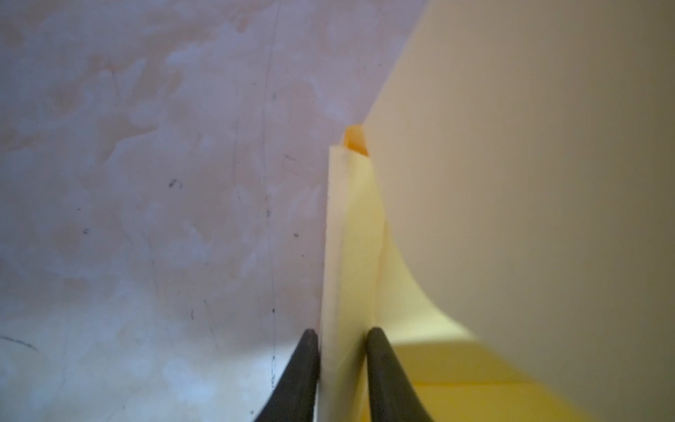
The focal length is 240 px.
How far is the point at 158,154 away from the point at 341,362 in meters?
0.111

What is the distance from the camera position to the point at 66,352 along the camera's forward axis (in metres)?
0.105

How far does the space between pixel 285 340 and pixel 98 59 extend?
14.3 centimetres

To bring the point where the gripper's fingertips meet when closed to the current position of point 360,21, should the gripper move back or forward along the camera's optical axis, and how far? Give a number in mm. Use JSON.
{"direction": "forward", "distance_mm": 18}

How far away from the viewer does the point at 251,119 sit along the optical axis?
0.109 meters

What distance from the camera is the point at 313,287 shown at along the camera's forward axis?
0.113 metres

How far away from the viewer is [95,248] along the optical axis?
0.343ft

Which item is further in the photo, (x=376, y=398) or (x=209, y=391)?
(x=209, y=391)

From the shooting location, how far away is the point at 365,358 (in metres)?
0.083

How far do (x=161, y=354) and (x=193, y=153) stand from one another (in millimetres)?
87

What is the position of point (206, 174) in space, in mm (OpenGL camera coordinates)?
(-62, 14, -108)

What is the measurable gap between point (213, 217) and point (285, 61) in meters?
0.075

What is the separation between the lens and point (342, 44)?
0.112 meters

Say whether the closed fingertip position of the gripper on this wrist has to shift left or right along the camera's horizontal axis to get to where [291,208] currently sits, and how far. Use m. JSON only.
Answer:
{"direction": "left", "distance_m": 0.023}

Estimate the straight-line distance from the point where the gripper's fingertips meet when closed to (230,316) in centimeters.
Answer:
5.4

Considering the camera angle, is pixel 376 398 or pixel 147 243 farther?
pixel 147 243

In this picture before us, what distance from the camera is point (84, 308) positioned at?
105 millimetres

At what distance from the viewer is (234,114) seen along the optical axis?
0.108m

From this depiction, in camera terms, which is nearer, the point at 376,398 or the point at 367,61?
the point at 376,398

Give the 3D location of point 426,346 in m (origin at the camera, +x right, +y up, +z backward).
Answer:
(0.037, -0.057, -0.105)

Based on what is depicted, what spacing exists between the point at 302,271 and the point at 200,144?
0.071m

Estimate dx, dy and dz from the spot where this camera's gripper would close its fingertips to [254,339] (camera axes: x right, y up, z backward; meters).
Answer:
(-0.041, -0.007, -0.017)

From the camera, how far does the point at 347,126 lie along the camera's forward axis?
0.113m

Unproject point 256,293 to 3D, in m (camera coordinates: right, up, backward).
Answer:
(-0.040, -0.037, -0.111)
